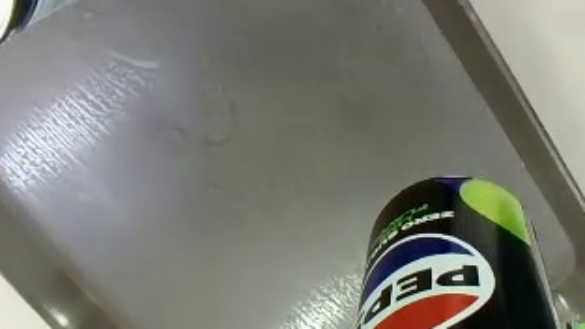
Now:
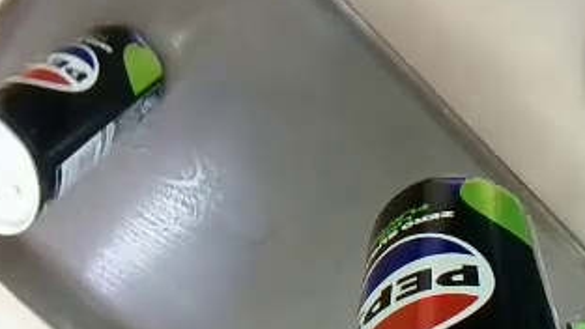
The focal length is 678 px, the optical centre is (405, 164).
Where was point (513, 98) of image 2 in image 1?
[529, 22]
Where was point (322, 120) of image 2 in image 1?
[320, 11]
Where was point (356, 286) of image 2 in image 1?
[314, 208]
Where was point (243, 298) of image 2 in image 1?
[183, 207]
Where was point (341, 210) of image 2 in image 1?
[317, 117]
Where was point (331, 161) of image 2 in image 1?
[320, 60]
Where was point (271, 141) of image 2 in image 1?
[257, 26]
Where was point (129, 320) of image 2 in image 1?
[43, 222]
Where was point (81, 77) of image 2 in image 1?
out of view
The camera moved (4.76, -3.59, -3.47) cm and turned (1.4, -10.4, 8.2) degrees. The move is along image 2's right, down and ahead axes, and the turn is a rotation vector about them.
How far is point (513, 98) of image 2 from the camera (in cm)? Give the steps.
Match in image 1: (529, 22)
Lens distortion: small
Without the rotation = (529, 22) rotated by (-1.4, 10.4, -8.2) degrees = (639, 7)
Parallax in x = 639 − 513 = 126 px
Pixels from centre = 639 − 405 = 234 px
Depth = (focal length × move right − pixels from centre × move ahead) ÷ parallax = (678 × 4.76 − 234 × (-3.47)) ÷ 126 = (3227.28 − (-811.98)) ÷ 126 = 4039.26 ÷ 126 = 32.1 cm
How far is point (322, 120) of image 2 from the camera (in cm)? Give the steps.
Match in image 1: (320, 11)
Lens distortion: small
Without the rotation = (320, 11) rotated by (-1.4, 10.4, -8.2) degrees = (424, 34)
Parallax in x = 424 − 322 = 102 px
Pixels from centre = 424 − 405 = 19 px
Depth = (focal length × move right − pixels from centre × move ahead) ÷ parallax = (678 × 4.76 − 19 × (-3.47)) ÷ 102 = (3227.28 − (-65.93)) ÷ 102 = 3293.21 ÷ 102 = 32.3 cm
